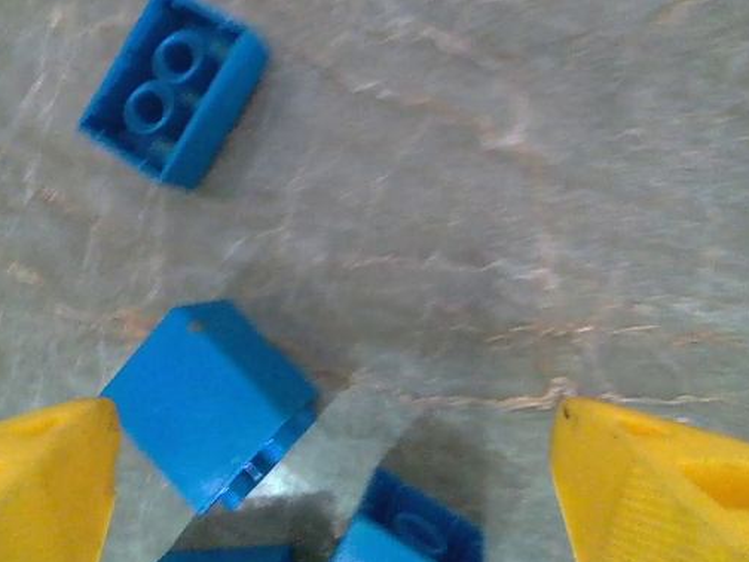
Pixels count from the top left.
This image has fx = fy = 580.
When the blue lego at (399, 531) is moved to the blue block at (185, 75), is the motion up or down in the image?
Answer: Up.
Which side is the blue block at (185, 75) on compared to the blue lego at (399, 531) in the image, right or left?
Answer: Left.
